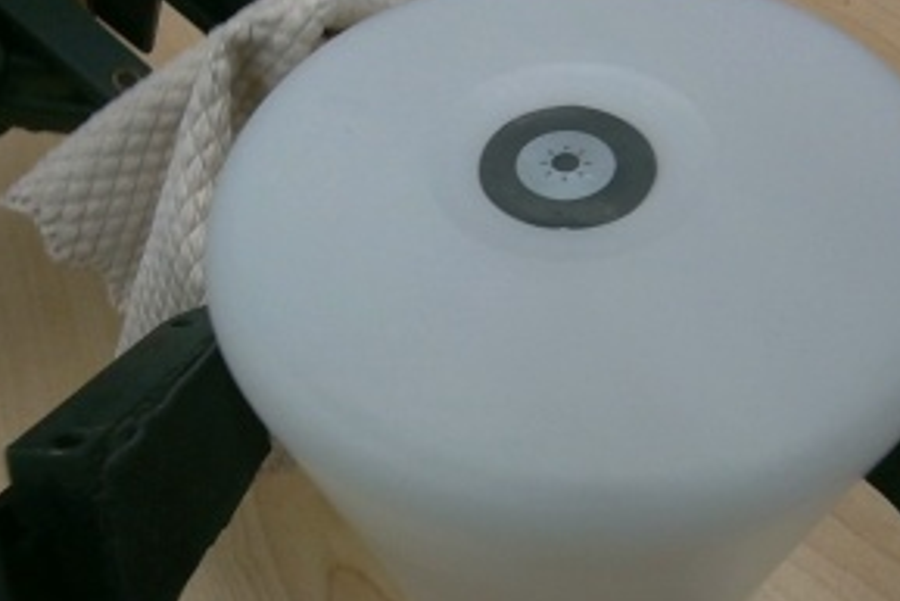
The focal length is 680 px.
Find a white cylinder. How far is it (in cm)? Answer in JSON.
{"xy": [593, 260], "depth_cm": 6.1}
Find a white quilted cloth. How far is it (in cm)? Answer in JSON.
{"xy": [116, 194], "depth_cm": 12.7}
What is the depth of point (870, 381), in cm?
5.4
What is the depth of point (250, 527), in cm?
17.4
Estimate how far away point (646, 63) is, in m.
0.08
